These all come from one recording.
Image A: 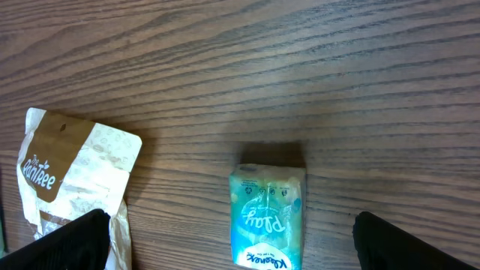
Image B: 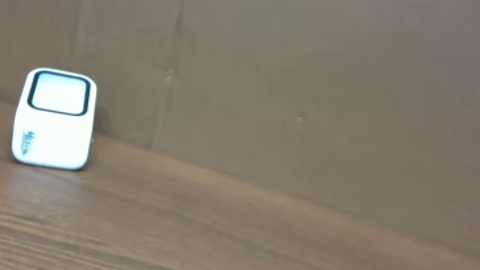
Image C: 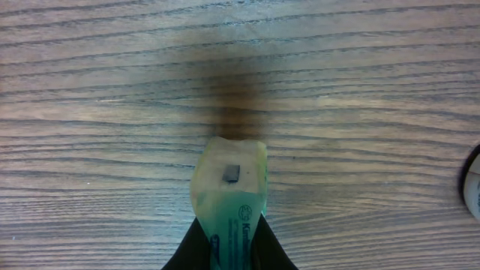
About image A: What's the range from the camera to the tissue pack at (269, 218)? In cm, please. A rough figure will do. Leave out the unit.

15

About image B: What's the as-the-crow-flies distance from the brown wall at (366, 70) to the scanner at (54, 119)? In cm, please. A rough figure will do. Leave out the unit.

40

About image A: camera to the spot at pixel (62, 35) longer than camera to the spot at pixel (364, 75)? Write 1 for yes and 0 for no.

1

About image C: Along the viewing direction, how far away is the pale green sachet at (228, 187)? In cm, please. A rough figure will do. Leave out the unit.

7

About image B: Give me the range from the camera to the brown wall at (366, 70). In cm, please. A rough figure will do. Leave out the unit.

58

